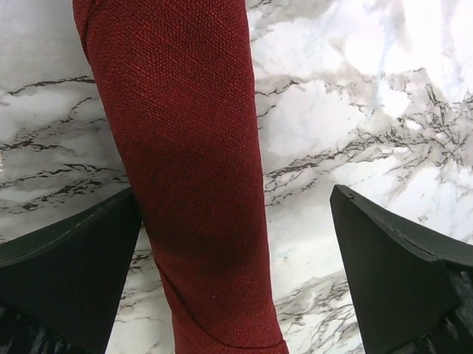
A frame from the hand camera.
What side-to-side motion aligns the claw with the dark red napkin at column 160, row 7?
Left: 18 mm

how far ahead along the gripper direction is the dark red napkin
8 mm

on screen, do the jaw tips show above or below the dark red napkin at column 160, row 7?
Below

